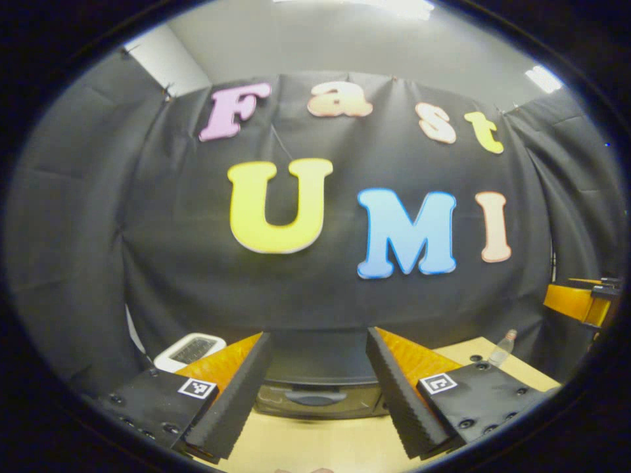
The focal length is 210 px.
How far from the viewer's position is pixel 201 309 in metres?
0.567

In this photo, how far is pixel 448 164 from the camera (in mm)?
537

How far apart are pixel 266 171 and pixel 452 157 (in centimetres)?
58.9

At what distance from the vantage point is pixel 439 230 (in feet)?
1.740

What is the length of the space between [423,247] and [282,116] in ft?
2.010

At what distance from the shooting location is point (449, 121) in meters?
0.536

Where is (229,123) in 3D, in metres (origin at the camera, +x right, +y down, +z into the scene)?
(-0.283, -0.430, 0.563)

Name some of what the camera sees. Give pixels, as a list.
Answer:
- white toaster [190, 349]
- clear plastic bottle [501, 348]
- electric oven [318, 381]
- desk [346, 446]

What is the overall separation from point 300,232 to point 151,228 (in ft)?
1.698

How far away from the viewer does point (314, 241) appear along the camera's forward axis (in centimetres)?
54.5

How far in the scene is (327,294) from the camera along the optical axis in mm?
551

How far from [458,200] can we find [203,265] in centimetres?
80.8

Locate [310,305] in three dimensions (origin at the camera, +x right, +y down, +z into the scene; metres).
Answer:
(-0.013, 0.216, 0.554)

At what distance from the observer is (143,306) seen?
1.867ft

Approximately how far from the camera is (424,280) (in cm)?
54.1
